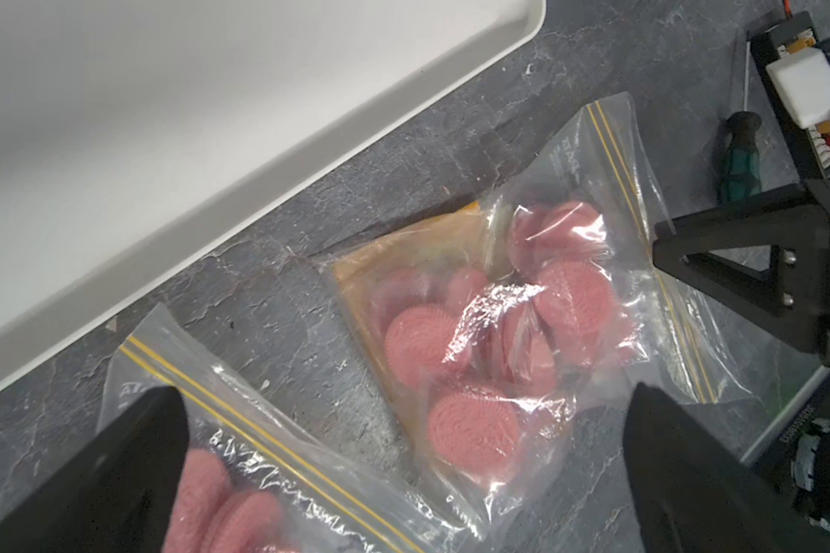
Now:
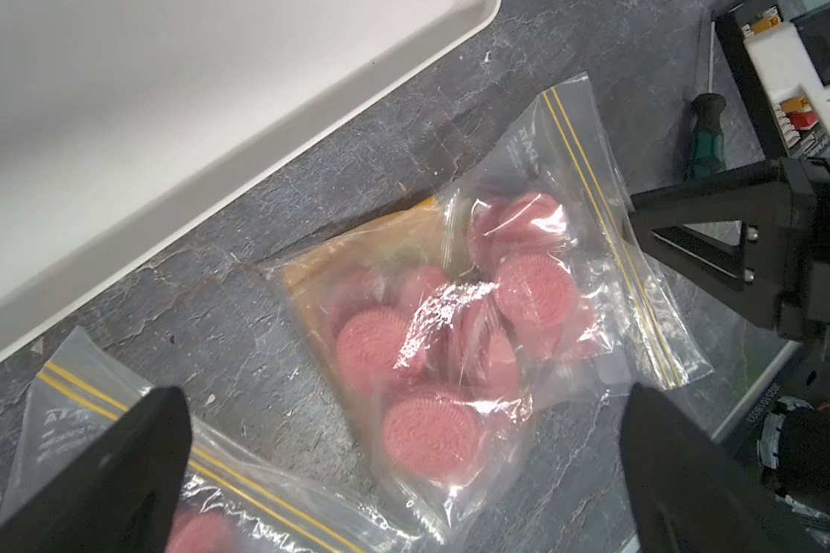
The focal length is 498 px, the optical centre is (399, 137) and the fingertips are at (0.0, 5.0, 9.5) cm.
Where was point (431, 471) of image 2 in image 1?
[474, 465]
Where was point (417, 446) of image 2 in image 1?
[461, 439]
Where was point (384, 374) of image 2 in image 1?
[433, 368]
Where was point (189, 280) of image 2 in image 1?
[248, 270]
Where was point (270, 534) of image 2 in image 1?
[322, 515]
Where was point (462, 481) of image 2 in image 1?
[503, 477]
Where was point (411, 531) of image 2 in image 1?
[454, 522]
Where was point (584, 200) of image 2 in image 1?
[623, 211]
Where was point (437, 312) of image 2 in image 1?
[485, 310]
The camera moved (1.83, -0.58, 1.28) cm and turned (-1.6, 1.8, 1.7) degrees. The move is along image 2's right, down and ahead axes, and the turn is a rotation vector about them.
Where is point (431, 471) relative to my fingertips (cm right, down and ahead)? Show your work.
Same point in image 1: (474, 465)
Lens distortion: small
Without the rotation = (474, 465) rotated by (1.6, -1.8, -1.7) degrees = (466, 442)
Disparity in x = 466 - 431 = 35 px
Pixels from centre = 466 - 399 = 67 px
Depth = (focal length · move right - pixels from centre · move ahead) / disparity = (498 · 1.83 - 67 · 1.28) / 35 = (911.34 - 85.76) / 35 = 825.58 / 35 = 23.6 cm
Right of the camera ≈ 1.5 cm
Down from the camera ≈ 14.8 cm
From the fingertips = (right, down, depth) - fingertips = (1.5, 14.8, 23.6) - (0.0, 5.0, 9.5) = (1.5, 9.8, 14.1) cm
Is that point where the fingertips would close? no
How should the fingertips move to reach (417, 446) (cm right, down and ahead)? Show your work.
Same point in image 1: (461, 439)
Lens distortion: small
Without the rotation = (461, 439) rotated by (1.6, -1.8, -1.7) degrees = (453, 418)
Disparity in x = 453 - 417 = 36 px
Pixels from centre = 453 - 399 = 54 px
Depth = (focal length · move right - pixels from centre · move ahead) / disparity = (498 · 1.83 - 54 · 1.28) / 36 = (911.34 - 69.12) / 36 = 842.22 / 36 = 23.4 cm
Right of the camera ≈ 0.9 cm
Down from the camera ≈ 13.6 cm
From the fingertips = (right, down, depth) - fingertips = (0.9, 13.6, 23.4) - (0.0, 5.0, 9.5) = (0.9, 8.6, 13.9) cm
Is that point where the fingertips would close? no
